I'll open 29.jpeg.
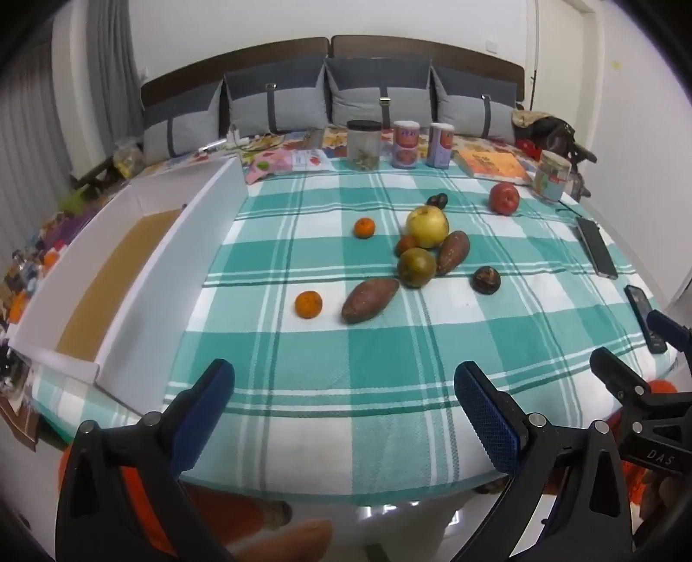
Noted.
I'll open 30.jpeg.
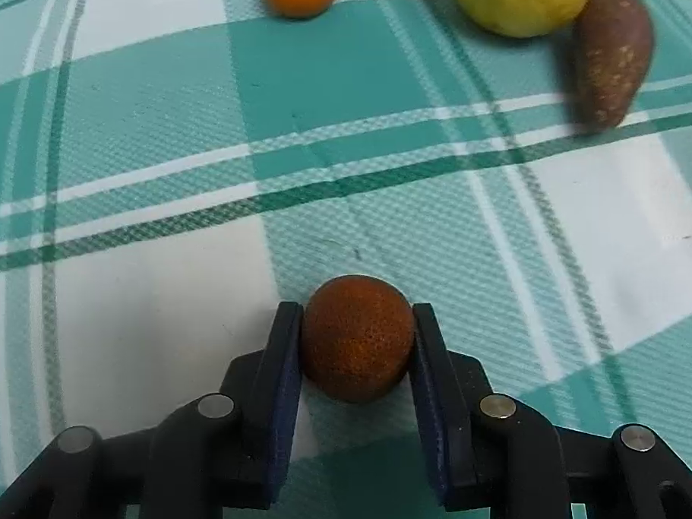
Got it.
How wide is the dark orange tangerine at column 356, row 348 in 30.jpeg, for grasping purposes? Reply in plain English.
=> About 1.0 inches across.
